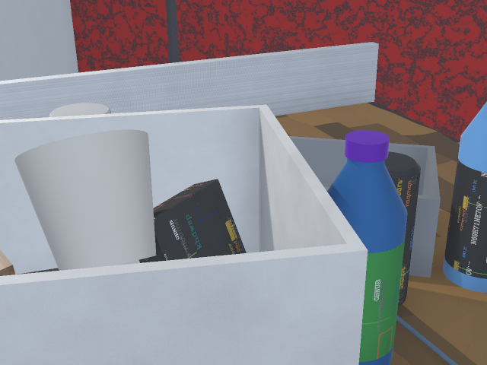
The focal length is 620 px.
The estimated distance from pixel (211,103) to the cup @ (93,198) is 26.4 in.
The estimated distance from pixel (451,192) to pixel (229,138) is 14.2 in.
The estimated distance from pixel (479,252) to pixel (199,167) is 10.4 in.
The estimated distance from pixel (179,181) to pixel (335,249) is 10.4 in.
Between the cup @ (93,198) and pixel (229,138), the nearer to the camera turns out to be the cup @ (93,198).
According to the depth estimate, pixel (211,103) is 40.7 in from the camera.
